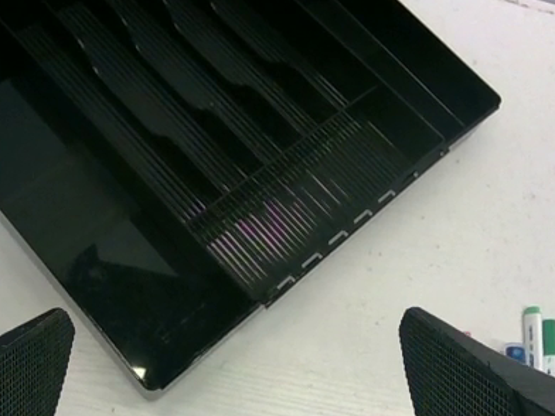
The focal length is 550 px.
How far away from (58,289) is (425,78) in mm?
362

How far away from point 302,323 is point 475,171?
219mm

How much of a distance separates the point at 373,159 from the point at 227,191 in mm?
132

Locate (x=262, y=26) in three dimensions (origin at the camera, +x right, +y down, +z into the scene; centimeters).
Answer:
(-1.4, -16.5, 51.9)

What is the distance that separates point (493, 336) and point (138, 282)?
10.98 inches

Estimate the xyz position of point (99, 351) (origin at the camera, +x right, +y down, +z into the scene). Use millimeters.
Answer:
(-123, 100, 372)

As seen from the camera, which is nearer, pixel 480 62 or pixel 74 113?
pixel 74 113

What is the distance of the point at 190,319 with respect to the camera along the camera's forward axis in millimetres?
391

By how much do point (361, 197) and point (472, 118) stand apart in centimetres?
12.4

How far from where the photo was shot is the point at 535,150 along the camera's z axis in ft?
1.737

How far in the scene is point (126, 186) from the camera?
42.8 centimetres

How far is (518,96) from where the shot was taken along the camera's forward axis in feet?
1.828

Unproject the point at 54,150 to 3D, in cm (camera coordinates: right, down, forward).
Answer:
(-17.6, -4.5, 43.3)

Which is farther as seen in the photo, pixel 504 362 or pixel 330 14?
pixel 330 14

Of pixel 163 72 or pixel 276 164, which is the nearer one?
pixel 276 164

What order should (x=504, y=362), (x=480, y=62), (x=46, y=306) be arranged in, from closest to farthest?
(x=504, y=362) < (x=46, y=306) < (x=480, y=62)

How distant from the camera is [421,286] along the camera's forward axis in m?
0.442

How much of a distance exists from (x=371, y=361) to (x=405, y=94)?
0.744 ft

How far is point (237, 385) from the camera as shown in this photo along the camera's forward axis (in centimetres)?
37.9

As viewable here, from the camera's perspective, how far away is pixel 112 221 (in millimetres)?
414

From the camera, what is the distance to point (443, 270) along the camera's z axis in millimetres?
453

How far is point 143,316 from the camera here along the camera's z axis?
1.267ft

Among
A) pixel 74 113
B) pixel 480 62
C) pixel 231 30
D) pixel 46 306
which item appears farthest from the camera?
pixel 480 62
